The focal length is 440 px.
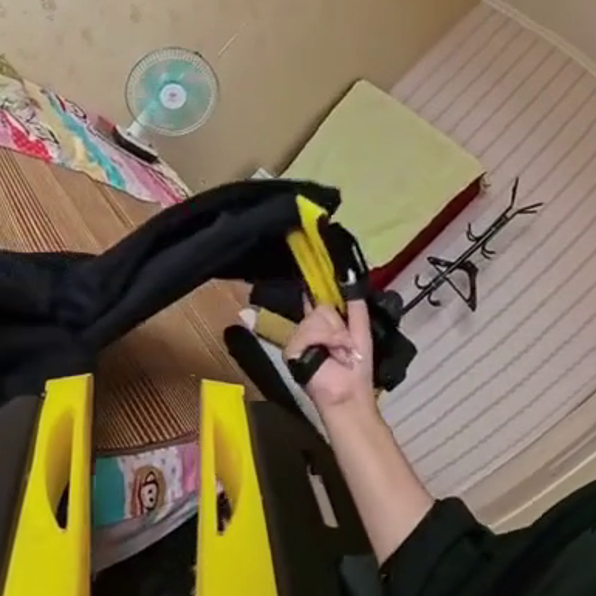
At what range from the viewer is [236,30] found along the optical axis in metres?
1.756

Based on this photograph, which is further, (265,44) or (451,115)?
(451,115)

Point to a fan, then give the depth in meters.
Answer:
[171,92], 1.472 meters

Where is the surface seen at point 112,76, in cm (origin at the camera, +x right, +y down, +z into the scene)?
(-64.6, -89.1, 151.9)

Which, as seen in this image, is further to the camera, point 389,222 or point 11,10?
point 389,222

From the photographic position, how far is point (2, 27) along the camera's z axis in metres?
1.093

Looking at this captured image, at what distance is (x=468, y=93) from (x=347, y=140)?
929mm

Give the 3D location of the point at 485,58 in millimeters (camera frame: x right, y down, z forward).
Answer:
(1275, -1535, 2605)

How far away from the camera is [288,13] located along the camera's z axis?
186.3cm

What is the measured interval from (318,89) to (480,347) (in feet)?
5.309

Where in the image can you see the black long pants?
(22,315)

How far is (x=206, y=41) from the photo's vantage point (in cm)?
170.0

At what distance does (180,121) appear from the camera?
1541mm

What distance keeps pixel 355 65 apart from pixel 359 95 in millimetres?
169

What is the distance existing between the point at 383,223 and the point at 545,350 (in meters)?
1.121

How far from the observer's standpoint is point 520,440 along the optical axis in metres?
2.299

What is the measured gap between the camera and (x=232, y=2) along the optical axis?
164.6 cm

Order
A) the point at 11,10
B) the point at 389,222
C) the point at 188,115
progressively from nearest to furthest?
1. the point at 11,10
2. the point at 188,115
3. the point at 389,222

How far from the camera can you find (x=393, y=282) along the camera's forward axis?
2462mm
